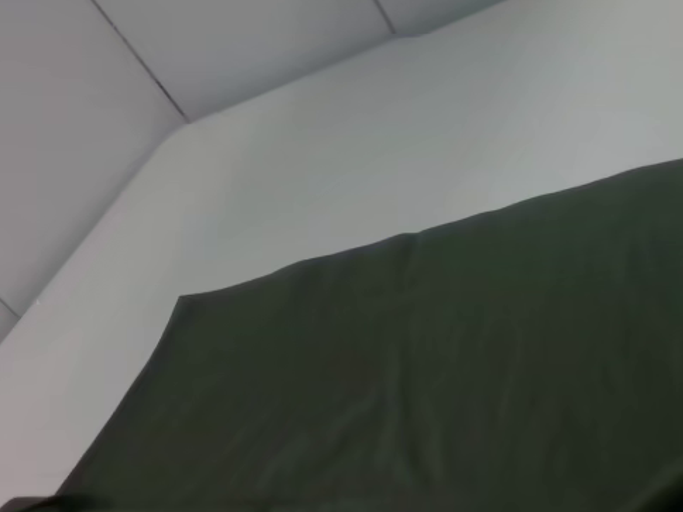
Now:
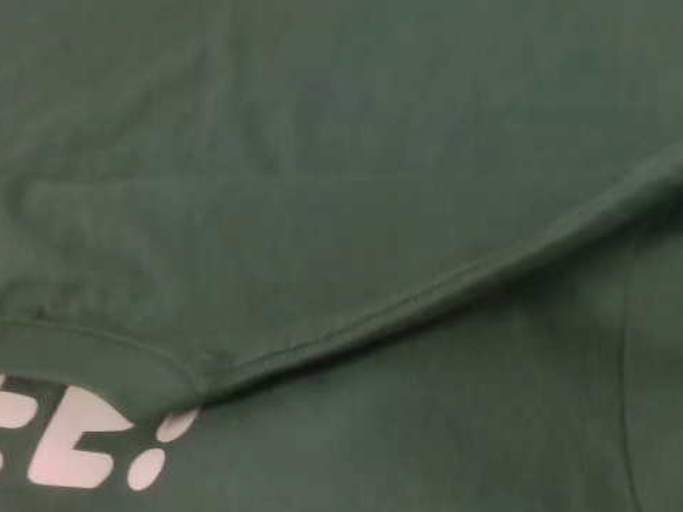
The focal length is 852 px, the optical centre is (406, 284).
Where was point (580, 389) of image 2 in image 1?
out of view
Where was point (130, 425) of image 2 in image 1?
out of view
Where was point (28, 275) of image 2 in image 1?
out of view
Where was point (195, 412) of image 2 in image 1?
out of view
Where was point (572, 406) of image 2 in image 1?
out of view
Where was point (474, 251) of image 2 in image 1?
out of view
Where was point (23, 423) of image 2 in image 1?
out of view
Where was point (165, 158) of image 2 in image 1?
[355, 482]
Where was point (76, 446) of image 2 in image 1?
out of view
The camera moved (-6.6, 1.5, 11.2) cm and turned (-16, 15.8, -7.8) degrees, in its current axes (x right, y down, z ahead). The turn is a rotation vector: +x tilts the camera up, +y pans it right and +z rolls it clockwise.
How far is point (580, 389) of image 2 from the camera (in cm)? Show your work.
Same point in image 1: out of view, so can't triangulate
Depth by eye ≈ 23.5 cm
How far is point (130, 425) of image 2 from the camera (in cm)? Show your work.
Same point in image 1: out of view, so can't triangulate
Depth by eye ≈ 26.6 cm
